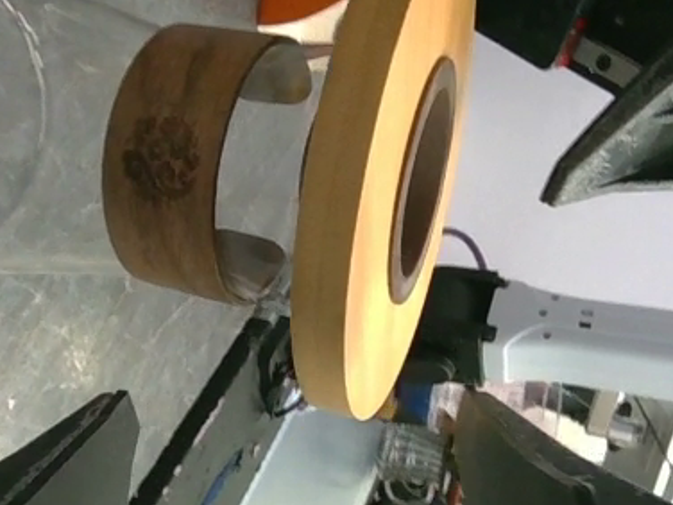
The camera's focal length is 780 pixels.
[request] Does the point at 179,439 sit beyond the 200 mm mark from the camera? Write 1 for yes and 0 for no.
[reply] 1
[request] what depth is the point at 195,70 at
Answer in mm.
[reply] 185 mm
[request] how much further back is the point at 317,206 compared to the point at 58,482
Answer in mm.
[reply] 42 mm
